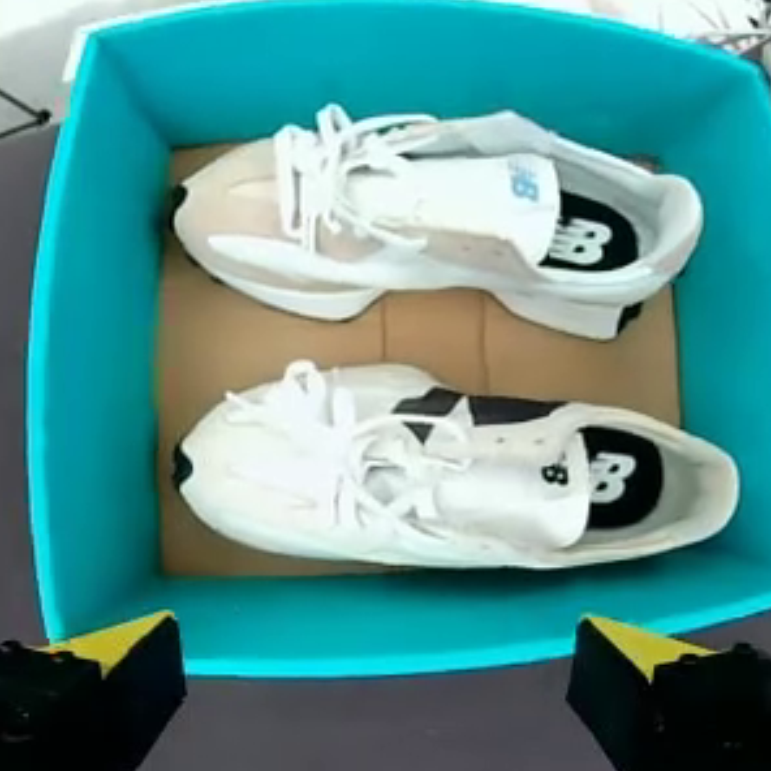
Give an estimate of the distance between the shoe seen at <360, 462> and the shoebox seen at <141, 342>. Answer in cm. Answer: ~15.6 centimeters.
teleop here, will the shoe seen at <360, 462> fit between the pads at 20 centimeters open? Answer: Yes.
Estimate the distance between the camera and the shoe seen at <360, 462>. Answer in cm. Answer: ~25.0 centimeters.
Let me know the depth of the shoebox seen at <141, 342>. Answer in cm. Answer: ~30.1 centimeters.
